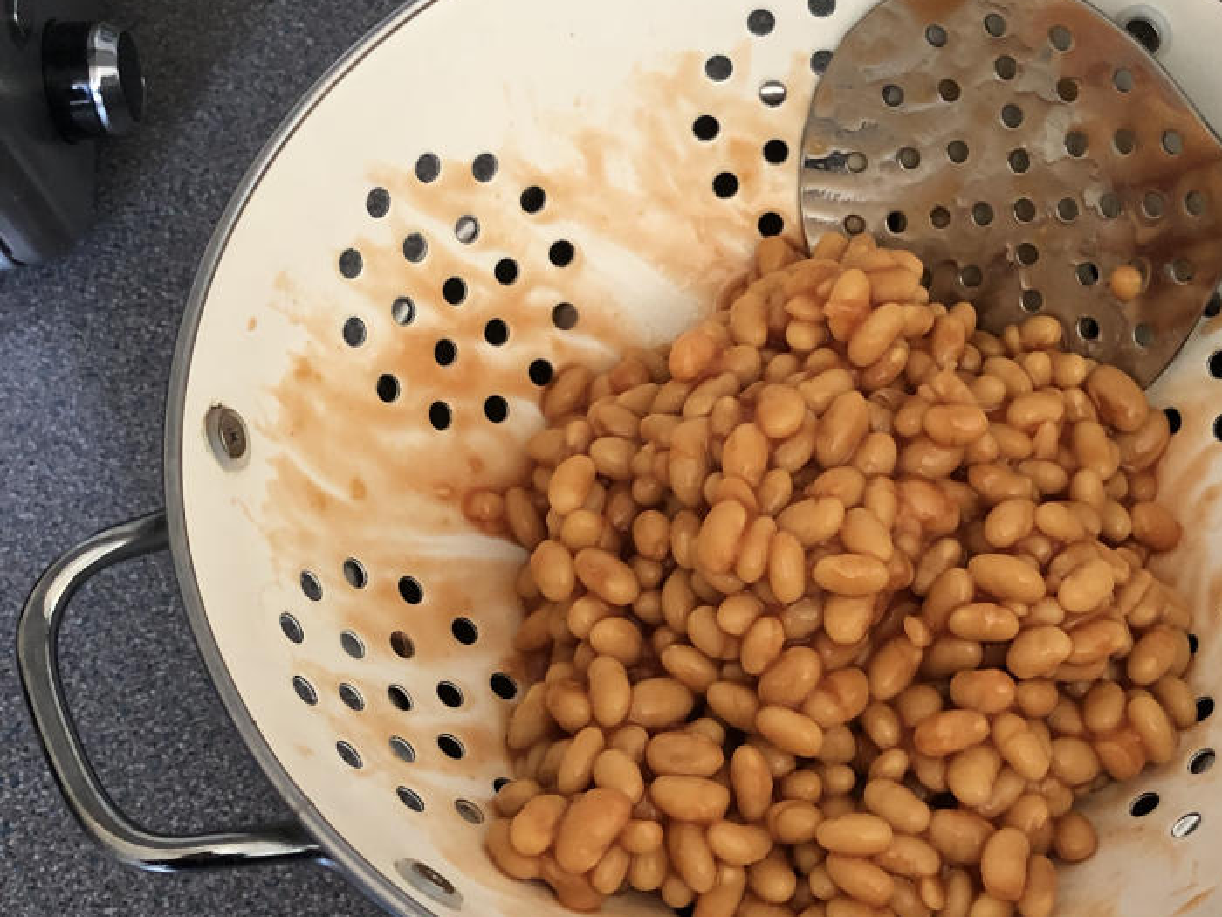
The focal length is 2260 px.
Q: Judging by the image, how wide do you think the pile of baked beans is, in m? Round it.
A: Approximately 0.14 m.
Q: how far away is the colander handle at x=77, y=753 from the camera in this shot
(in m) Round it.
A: About 0.40 m from the camera.
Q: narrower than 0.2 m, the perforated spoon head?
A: yes
